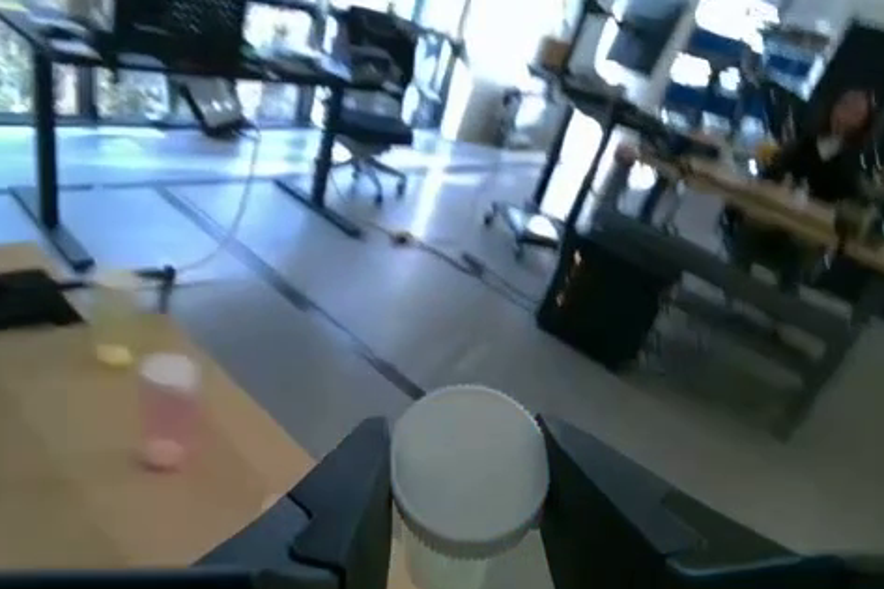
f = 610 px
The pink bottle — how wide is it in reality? ~26 millimeters
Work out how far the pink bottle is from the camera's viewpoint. ~300 millimeters
